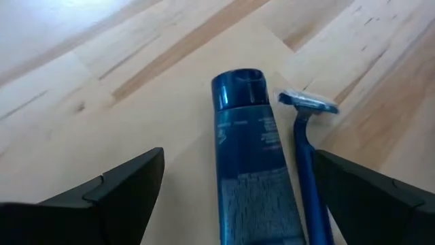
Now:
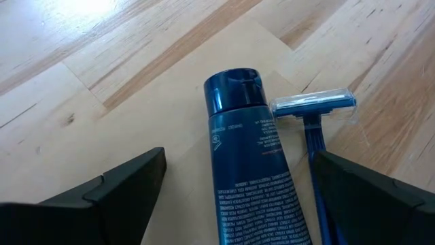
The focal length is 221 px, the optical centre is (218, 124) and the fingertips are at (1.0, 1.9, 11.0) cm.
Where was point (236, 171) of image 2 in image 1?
[238, 164]
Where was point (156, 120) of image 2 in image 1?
[163, 112]
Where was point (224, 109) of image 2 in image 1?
[230, 106]
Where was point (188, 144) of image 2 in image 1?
[193, 137]
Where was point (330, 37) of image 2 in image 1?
[329, 42]
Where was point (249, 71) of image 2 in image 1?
[255, 72]
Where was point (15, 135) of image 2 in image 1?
[26, 120]
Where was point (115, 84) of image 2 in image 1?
[124, 76]
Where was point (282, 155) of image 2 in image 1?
[281, 151]
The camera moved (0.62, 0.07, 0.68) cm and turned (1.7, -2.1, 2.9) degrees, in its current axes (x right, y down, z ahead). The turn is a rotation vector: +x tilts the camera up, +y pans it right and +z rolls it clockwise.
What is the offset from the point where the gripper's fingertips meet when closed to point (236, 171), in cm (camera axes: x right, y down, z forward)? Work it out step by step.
In image 1: (238, 164)
Lens distortion: small
Corrected for the turn = (238, 164) rotated by (-1.7, 2.1, -2.9) degrees = (249, 170)
Shift in x = 249 − 236 = 13 px
Pixels from centre = 249 − 218 = 31 px
Depth = (focal length × move right − pixels from centre × move ahead) / shift = (221 × 0.62 − 31 × 0.68) / 13 = (137.02 − 21.08) / 13 = 115.94 / 13 = 8.9 cm
Right of the camera = (x − centre x) × depth / focal length = (236 − 218) × 8.9 / 221 = 0.7 cm
Down from the camera = (y − centre y) × depth / focal length = (171 − 124) × 8.9 / 221 = 1.9 cm
From the fingertips = (right, down, depth) − fingertips = (0.7, 1.9, 8.9) − (1.0, 1.9, 11.0) = (-0.3, 0.0, -2.1) cm
Would closing now pinch that exact spot? yes
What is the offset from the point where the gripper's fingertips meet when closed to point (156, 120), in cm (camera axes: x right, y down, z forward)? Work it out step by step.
In image 1: (163, 112)
Lens distortion: small
Corrected for the turn = (163, 112) rotated by (-1.7, 2.1, -2.9) degrees = (171, 121)
Shift in x = 171 − 156 = 15 px
Pixels from centre = 171 − 218 = -47 px
Depth = (focal length × move right − pixels from centre × move ahead) / shift = (221 × 0.62 − (-47) × 0.68) / 15 = (137.02 − (-31.96)) / 15 = 168.98 / 15 = 11.3 cm
Right of the camera = (x − centre x) × depth / focal length = (156 − 218) × 11.3 / 221 = -3.2 cm
Down from the camera = (y − centre y) × depth / focal length = (120 − 124) × 11.3 / 221 = -0.2 cm
From the fingertips = (right, down, depth) − fingertips = (-3.2, -0.2, 11.3) − (1.0, 1.9, 11.0) = (-4.2, -2.1, 0.3) cm
Would closing now pinch that exact spot? no
